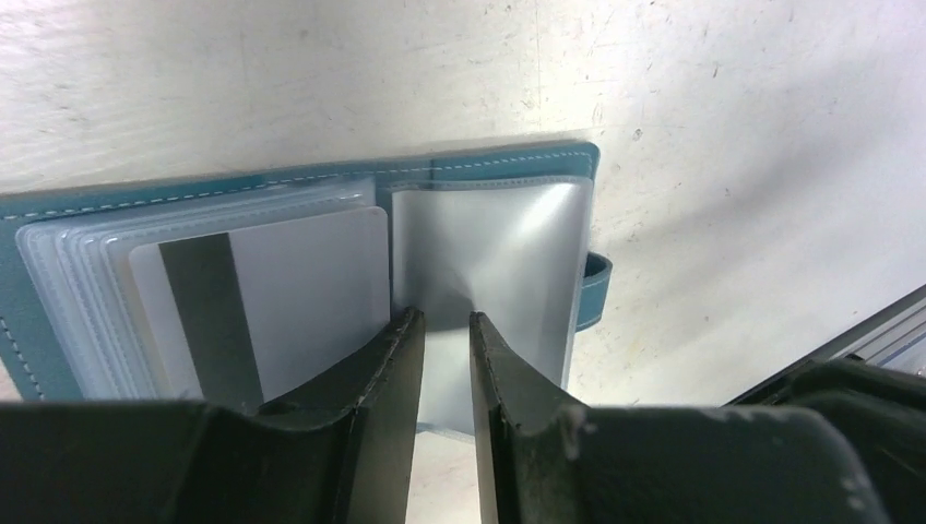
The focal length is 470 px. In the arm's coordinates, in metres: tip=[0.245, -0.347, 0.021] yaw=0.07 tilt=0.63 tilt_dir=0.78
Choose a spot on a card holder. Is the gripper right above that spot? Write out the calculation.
Card holder: pixel (33, 357)
Spot straight below the gripper: (437, 314)
Error right in the picture: about -0.099 m
Error up in the picture: about 0.017 m (measured in the arm's xy plane; from this camera angle, the point appears below the landing spot)
Picture right, in the arm's axes = (cos(yaw), sin(yaw)) = (cos(0.07), sin(0.07)) = (0.998, 0.070)
Picture up, in the arm's axes = (-sin(yaw), cos(yaw)) = (-0.070, 0.998)
Move = error right * picture right + error up * picture up = -0.099 * (0.998, 0.070) + 0.017 * (-0.070, 0.998) = (-0.100, 0.010) m
New position = tip + move = (0.245, -0.347) + (-0.100, 0.010) = (0.145, -0.337) m
Length of the move = sqrt((-0.100)^2 + 0.010^2) = 0.100 m
Lined up (within 0.02 m)? 0.100 >= 0.02, so no
